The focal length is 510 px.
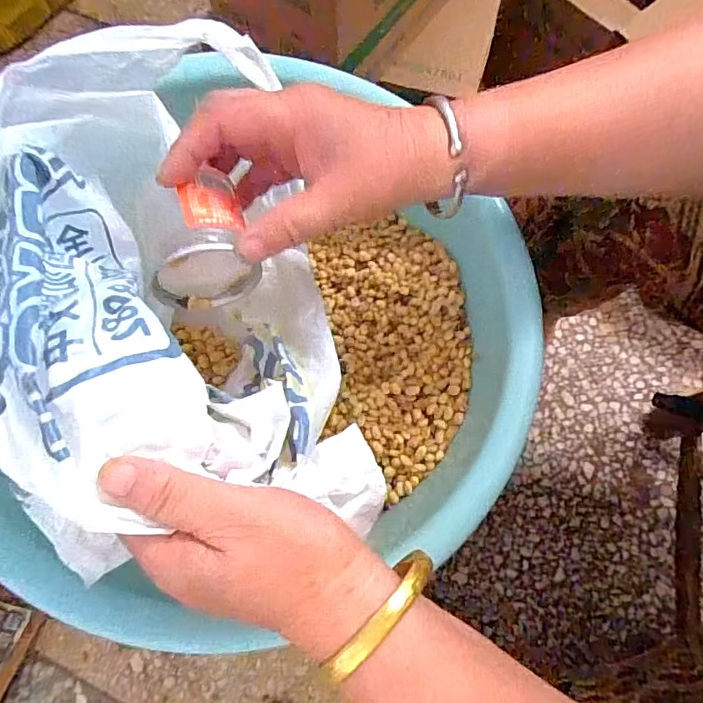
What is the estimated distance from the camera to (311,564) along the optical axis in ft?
0.61

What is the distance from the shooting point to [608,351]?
2.541 ft

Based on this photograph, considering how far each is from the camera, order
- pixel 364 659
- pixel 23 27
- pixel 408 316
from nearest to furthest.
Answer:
1. pixel 364 659
2. pixel 408 316
3. pixel 23 27

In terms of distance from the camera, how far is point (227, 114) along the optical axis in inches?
9.09

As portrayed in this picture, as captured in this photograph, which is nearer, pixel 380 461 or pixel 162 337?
pixel 162 337

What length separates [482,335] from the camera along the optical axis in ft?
1.20

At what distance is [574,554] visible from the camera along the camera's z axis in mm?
688

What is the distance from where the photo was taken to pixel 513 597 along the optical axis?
2.186ft

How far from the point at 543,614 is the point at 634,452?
0.26 meters

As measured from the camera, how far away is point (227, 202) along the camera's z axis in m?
0.26

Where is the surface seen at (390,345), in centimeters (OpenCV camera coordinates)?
(3.0, -0.5, 39.3)

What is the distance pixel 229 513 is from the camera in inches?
7.32

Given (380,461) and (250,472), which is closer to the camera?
(250,472)

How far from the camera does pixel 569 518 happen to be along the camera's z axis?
0.70 meters

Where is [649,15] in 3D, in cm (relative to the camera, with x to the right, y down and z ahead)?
(41.9, -47.2, 71.8)

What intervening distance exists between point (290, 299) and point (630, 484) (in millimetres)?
623

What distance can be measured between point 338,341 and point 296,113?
0.679 ft

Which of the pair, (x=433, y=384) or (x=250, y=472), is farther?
(x=433, y=384)

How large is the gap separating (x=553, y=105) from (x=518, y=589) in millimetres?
612

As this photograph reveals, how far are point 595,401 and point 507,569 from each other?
0.28 m

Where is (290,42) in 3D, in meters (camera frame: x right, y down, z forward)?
(-0.069, -0.352, 0.583)

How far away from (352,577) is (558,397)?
642 millimetres

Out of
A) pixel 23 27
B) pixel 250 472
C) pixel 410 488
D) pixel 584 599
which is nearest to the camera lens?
pixel 250 472
